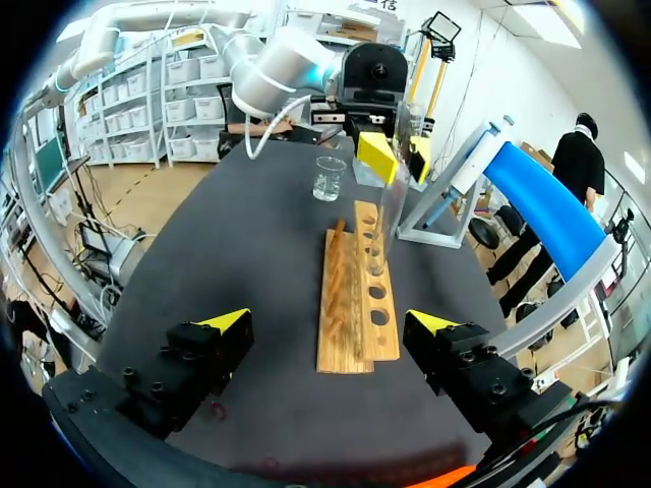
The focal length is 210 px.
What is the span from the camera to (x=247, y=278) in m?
0.297

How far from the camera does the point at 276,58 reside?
235mm

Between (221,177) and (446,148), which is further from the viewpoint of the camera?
(446,148)

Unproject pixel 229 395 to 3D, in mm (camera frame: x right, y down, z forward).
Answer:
(-113, 178, 173)

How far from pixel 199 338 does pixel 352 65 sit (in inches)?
9.59

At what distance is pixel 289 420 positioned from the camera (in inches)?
6.59

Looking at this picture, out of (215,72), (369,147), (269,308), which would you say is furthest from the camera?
(215,72)

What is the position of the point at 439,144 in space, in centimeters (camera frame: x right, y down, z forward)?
(133.1, -111.9, 217.4)

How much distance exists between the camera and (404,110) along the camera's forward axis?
0.120 meters

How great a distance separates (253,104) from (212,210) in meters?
0.223

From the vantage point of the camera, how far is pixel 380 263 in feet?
0.748

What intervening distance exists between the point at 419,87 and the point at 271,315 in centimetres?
246.4

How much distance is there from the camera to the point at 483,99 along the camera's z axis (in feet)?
5.515

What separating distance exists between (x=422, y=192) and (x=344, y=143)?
5.421 feet

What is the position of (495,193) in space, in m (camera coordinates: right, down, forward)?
(2.238, -0.591, 2.210)

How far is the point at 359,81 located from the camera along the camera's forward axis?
17.9 cm

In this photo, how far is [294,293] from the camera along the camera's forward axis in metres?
0.295

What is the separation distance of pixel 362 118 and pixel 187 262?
12.67 inches

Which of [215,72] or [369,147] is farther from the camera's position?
[215,72]

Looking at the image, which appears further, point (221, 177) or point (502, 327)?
point (221, 177)

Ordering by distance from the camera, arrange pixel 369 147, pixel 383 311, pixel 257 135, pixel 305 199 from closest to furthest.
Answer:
pixel 369 147 → pixel 383 311 → pixel 305 199 → pixel 257 135

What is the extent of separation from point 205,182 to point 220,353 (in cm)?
50.6

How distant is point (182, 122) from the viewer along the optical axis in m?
1.547
